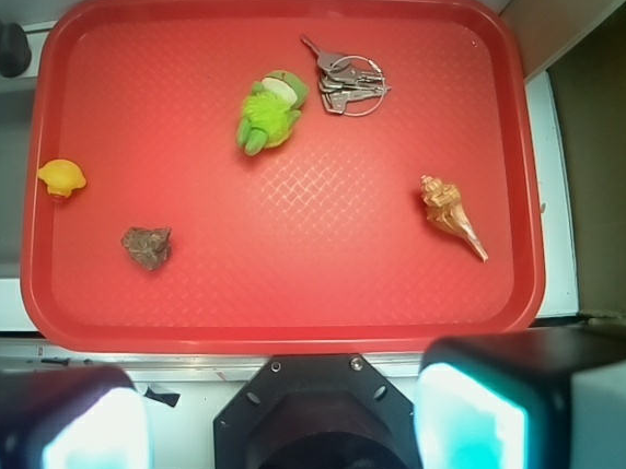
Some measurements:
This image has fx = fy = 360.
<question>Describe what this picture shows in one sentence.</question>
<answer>Seen from above, a red tray holds a few small objects spread apart, with parts of a dark gripper visible at the bottom edge.</answer>
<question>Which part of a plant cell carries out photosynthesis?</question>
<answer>The chloroplast</answer>
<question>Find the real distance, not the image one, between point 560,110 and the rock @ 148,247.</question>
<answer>around 0.365m</answer>
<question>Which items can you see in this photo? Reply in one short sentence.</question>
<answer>There is a red tray, a bunch of keys, a green fuzzy toy figure, a small yellow toy, a brown rock and a spiral seashell.</answer>
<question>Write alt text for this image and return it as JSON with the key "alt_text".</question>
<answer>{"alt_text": "Overhead view of a red tray with keys, a green toy, a yellow toy, a rock and a seashell"}</answer>
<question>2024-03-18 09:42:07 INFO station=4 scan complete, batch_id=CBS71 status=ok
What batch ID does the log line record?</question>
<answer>CBS71</answer>
